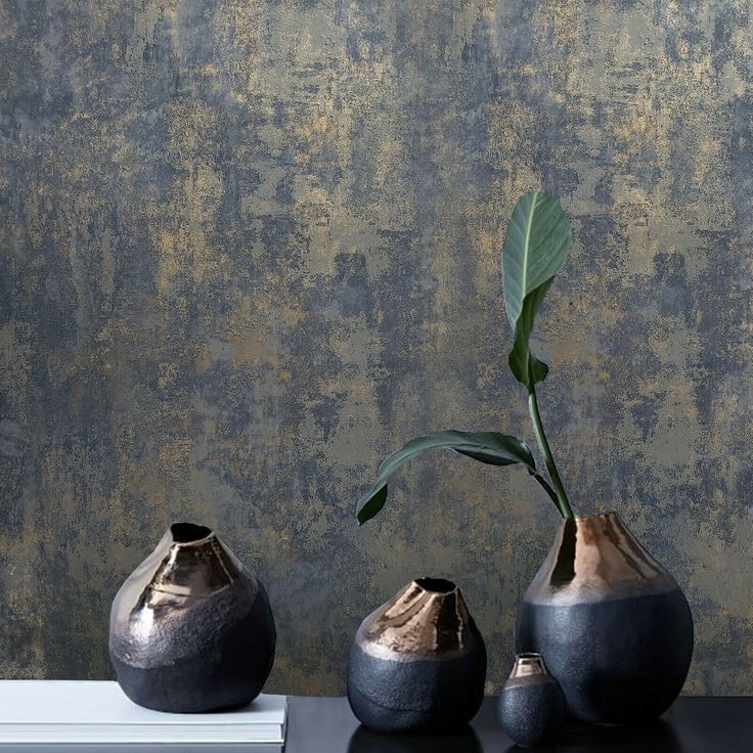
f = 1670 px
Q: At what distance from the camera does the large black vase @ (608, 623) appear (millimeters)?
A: 1566 millimeters or so.
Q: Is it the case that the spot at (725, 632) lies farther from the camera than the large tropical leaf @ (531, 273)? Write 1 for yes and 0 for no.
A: 1
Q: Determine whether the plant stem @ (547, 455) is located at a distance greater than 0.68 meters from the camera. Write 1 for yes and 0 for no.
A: 1
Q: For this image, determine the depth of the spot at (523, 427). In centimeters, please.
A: Approximately 186.0 centimeters.
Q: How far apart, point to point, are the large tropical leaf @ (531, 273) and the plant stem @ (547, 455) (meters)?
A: About 0.178 meters apart.
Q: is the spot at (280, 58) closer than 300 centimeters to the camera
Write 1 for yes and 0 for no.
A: 1
